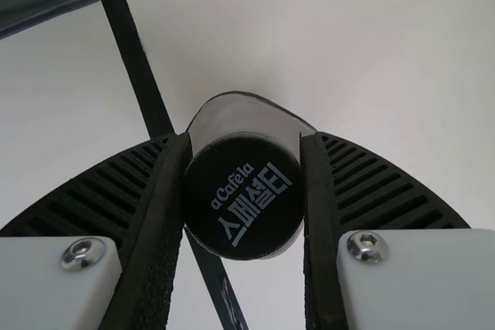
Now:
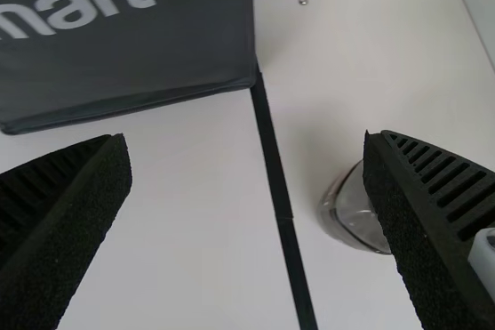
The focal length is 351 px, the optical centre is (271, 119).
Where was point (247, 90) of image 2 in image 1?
[98, 3]
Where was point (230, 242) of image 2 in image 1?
hidden
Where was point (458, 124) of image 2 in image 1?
[410, 5]
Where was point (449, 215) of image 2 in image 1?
on the gripper
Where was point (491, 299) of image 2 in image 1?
on the gripper
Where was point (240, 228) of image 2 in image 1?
hidden
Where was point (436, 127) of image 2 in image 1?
[380, 15]
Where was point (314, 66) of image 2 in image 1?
out of view
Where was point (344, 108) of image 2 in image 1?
[243, 8]
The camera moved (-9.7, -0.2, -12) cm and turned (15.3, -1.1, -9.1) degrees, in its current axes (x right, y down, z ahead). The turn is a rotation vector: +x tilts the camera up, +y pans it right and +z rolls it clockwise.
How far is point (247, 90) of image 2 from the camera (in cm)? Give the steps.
In image 1: (98, 3)
Lens distortion: small
With the camera's turn undone = (98, 3) rotated by (-15.3, 1.1, 9.1) degrees = (128, 78)
Parallax in x = 128 − 247 = -119 px
Pixels from centre = 128 − 271 = -143 px
Depth = (focal length × move right − pixels from centre × move ahead) / parallax = (351 × (-9.7) − (-143) × (-12)) / (-119) = (-3404.7 − 1716) / (-119) = -5120.7 / (-119) = 43.0 cm
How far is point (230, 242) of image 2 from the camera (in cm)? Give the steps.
In image 1: hidden, so can't triangulate
Estimated depth ≈ 37.0 cm
